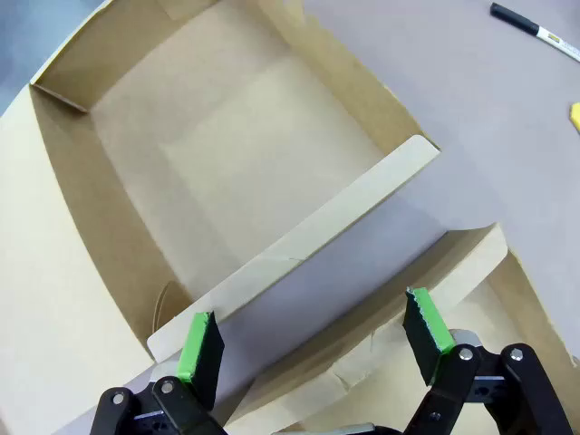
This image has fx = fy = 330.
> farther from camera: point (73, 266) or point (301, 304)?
Point (301, 304).
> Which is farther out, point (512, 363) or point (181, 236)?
Point (181, 236).
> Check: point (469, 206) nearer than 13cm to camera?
Nope.
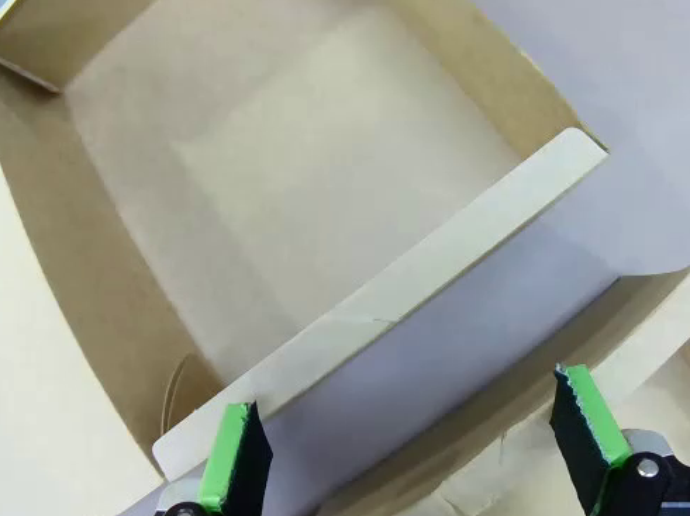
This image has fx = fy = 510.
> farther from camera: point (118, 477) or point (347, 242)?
Point (347, 242).
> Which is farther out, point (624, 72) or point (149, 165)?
Point (149, 165).
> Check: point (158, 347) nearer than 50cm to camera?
Yep.
